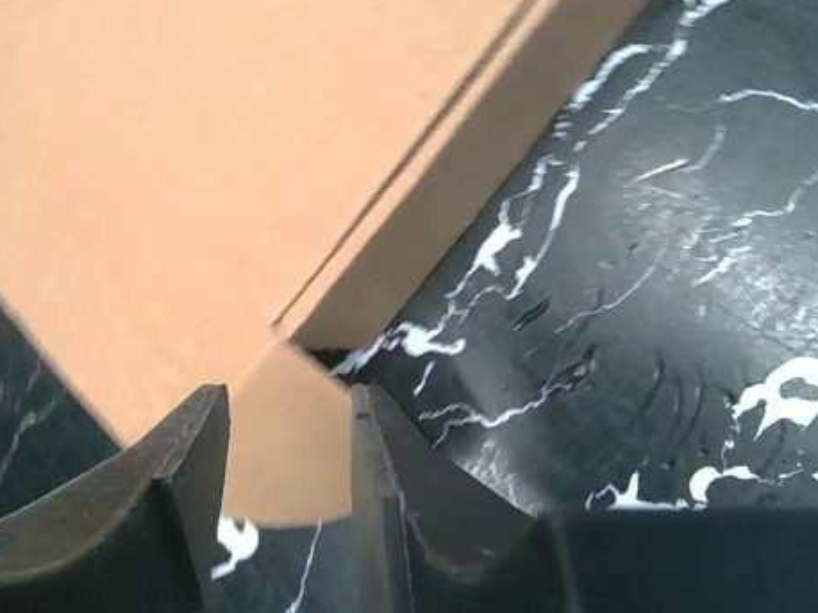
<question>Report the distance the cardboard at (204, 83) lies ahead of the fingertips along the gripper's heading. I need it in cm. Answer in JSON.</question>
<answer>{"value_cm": 11.0}</answer>
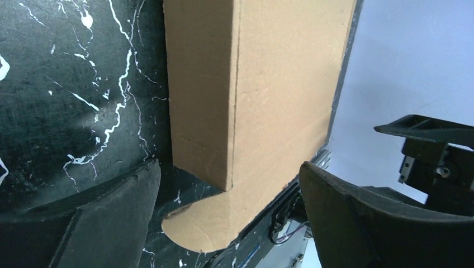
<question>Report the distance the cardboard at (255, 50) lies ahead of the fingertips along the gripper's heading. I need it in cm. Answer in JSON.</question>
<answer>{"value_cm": 6.1}</answer>
